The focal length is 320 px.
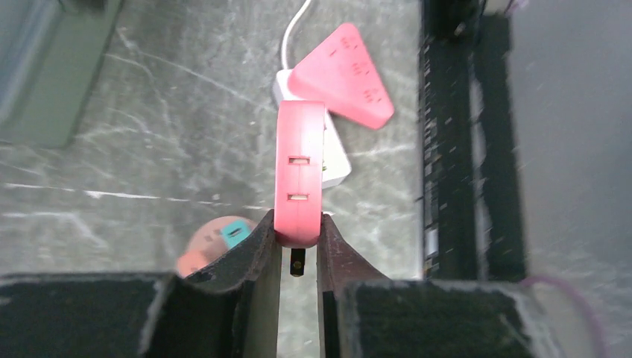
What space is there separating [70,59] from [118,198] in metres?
0.192

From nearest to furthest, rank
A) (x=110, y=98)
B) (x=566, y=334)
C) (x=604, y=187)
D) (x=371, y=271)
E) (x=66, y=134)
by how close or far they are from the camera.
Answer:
(x=371, y=271), (x=566, y=334), (x=604, y=187), (x=66, y=134), (x=110, y=98)

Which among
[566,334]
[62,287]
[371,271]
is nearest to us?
[62,287]

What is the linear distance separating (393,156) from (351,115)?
0.076 meters

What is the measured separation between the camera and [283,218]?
0.116 meters

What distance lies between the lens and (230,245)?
32.0 centimetres

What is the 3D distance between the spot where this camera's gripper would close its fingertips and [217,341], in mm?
97

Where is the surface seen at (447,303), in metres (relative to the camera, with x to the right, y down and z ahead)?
(0.014, 0.013, 0.033)

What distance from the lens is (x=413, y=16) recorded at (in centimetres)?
48.1

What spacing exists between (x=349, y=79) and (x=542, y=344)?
0.403 metres

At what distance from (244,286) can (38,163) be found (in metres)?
0.523

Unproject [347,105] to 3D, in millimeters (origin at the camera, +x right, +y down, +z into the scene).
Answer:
(41, -94, 402)

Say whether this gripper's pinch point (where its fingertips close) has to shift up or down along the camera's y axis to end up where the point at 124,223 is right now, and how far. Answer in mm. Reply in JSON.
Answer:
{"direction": "down", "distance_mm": 37}

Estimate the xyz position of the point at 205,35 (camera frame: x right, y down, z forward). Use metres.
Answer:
(-0.167, -0.221, 0.486)

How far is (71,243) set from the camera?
407mm

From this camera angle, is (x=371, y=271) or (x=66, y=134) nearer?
(x=371, y=271)

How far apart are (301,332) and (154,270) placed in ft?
0.638

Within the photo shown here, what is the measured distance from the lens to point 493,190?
40.0 cm

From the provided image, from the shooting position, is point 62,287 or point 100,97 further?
point 100,97

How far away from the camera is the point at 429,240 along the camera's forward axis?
392 millimetres

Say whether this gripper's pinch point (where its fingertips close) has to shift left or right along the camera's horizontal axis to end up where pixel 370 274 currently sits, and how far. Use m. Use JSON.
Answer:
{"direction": "right", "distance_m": 0.020}

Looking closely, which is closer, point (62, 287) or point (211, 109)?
point (62, 287)

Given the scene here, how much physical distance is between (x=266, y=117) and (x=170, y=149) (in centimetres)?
13.8

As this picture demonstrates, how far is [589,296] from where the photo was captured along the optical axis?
1.197ft

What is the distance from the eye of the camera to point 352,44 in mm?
428

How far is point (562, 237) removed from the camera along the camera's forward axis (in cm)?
38.4

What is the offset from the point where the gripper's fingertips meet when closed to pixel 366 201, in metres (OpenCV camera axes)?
(0.071, 0.008, 0.259)
